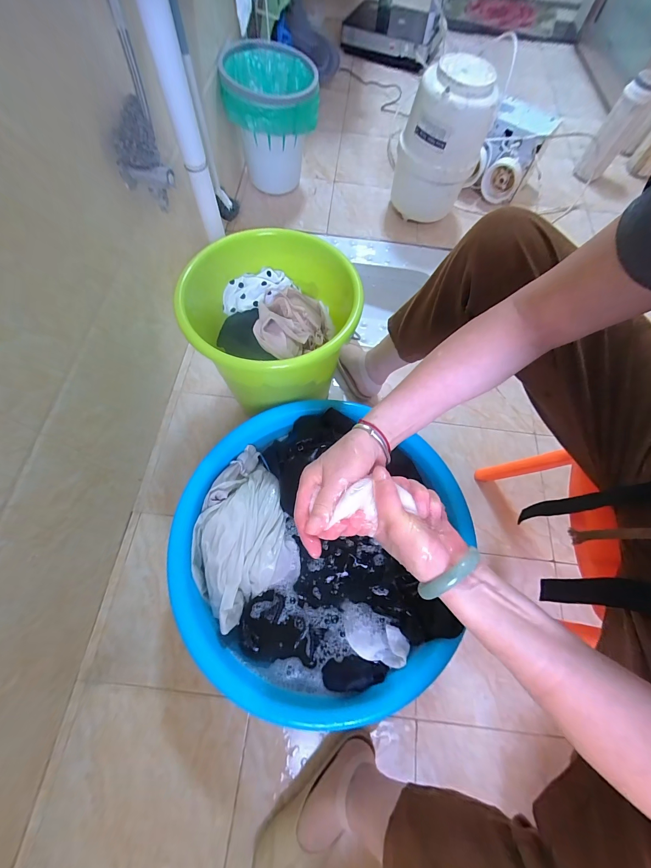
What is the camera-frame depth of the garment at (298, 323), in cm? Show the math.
Edges: (255, 338), (326, 307)
Real size parallel to the image plane ≈ 15.2 cm
Size in pixels = √((326 − 255)² + (338 − 307)²) = 77 px
Focal length ≈ 320 px
Depth = focal length × real size ÷ size in pixels = 320 × 15.2 ÷ 77 = 63.2 cm
